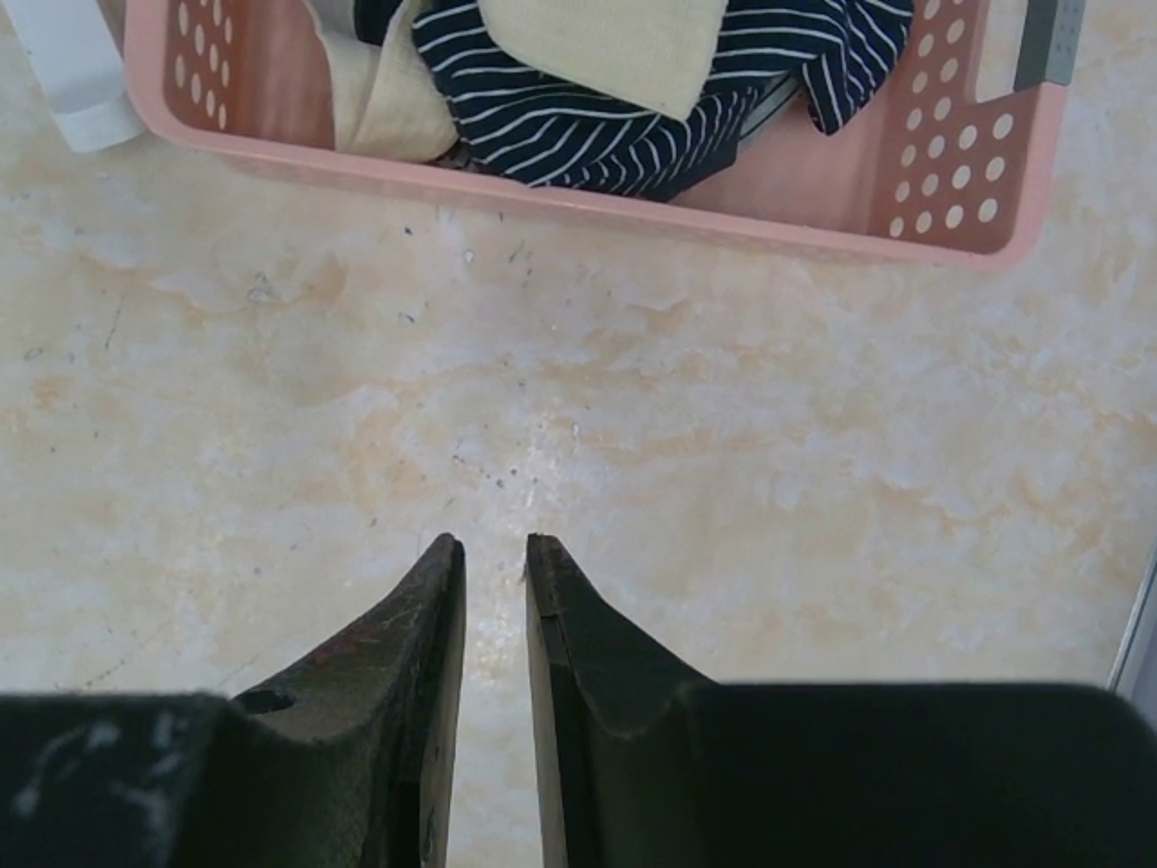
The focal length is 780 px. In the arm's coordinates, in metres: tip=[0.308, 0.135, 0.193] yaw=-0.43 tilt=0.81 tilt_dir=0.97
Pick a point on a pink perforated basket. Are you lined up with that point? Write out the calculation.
Pink perforated basket: pixel (982, 181)
Where the gripper would land if lowered straight down: (428, 458)
Offset right in the image ≈ 0.194 m
Offset up in the image ≈ 0.107 m
Image right, in the arm's axes = (cos(yaw), sin(yaw)) = (cos(-0.43), sin(-0.43)) = (0.909, -0.417)
Image up, in the arm's axes = (-sin(yaw), cos(yaw)) = (0.417, 0.909)
Move = offset right × image right + offset up × image up = 0.194 × (0.909, -0.417) + 0.107 × (0.417, 0.909) = (0.221, 0.016) m
Target = tip + move = (0.308, 0.135) + (0.221, 0.016) = (0.529, 0.151) m
Distance to move = √(0.221² + 0.016²) = 0.222 m
Lined up (within 0.02 m)? 0.222 ≥ 0.02, so no
